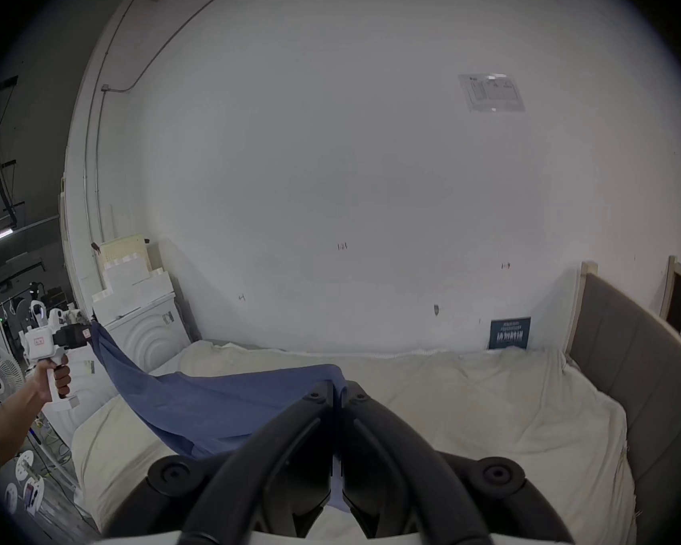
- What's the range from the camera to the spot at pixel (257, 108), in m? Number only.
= 0.836
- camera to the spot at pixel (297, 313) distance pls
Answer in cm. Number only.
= 105.1
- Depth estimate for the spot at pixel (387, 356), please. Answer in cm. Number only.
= 86.2
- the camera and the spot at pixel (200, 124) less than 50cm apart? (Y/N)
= N.
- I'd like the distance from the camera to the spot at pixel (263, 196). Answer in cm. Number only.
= 94.7
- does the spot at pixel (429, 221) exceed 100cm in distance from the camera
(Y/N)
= N.
